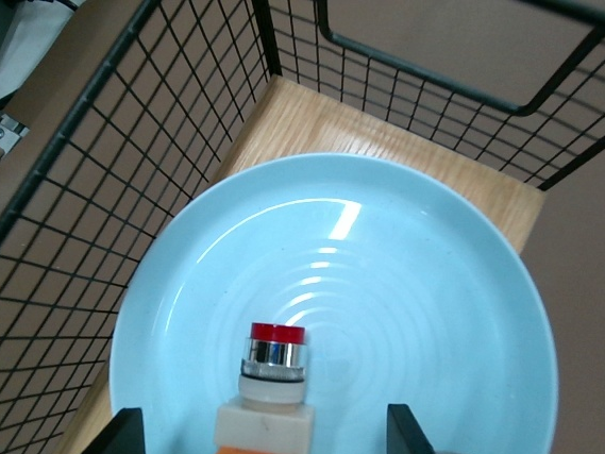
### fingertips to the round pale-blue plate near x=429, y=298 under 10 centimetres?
yes

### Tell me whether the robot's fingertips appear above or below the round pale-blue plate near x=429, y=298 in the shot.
below

